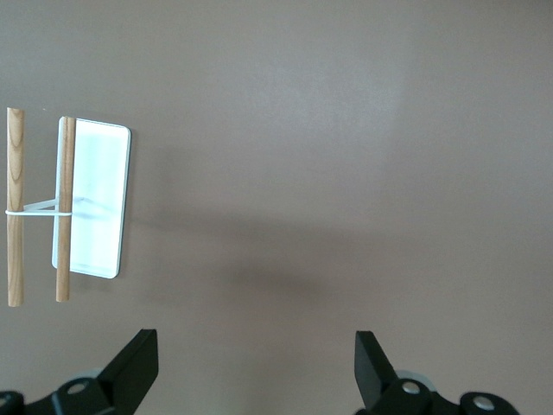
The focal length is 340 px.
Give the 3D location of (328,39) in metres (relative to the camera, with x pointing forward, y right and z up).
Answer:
(0.461, 0.069, 0.238)

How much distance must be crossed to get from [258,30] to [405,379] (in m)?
0.47

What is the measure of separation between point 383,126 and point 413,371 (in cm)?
39.4

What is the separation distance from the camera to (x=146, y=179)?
508 millimetres

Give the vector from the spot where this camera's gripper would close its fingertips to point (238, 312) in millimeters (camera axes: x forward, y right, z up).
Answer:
(375, -55, -101)

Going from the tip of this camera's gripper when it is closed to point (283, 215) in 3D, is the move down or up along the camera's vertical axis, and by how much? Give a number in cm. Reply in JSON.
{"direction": "up", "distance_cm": 5.6}

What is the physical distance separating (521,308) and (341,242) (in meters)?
0.30

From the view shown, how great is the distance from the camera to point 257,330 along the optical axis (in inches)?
21.39

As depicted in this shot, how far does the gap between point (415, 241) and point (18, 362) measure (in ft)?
2.28

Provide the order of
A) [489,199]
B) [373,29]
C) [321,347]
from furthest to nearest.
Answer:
[321,347]
[489,199]
[373,29]

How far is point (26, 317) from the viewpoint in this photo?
560 millimetres

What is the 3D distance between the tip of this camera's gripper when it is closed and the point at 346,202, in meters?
0.36

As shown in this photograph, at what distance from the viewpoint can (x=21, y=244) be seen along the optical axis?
0.40 metres

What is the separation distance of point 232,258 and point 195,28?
339 millimetres

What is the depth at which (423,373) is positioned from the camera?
54.2 cm

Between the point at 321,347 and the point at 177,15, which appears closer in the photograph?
the point at 177,15

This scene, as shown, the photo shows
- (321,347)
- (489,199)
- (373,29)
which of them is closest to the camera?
(373,29)

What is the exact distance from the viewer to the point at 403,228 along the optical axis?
502 mm

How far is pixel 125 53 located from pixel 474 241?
58.4 cm

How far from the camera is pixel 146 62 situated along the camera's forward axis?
0.48 meters

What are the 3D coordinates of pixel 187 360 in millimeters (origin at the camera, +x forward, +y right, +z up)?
(559, -155, -251)

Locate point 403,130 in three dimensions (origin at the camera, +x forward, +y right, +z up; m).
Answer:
(0.477, 0.177, 0.116)

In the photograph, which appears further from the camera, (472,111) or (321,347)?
(321,347)

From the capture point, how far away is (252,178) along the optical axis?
50.0cm

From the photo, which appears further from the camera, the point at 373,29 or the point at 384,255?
the point at 384,255

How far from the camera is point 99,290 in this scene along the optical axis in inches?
21.42

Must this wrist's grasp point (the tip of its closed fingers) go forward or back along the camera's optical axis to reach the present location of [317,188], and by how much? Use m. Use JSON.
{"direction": "forward", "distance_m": 0.334}
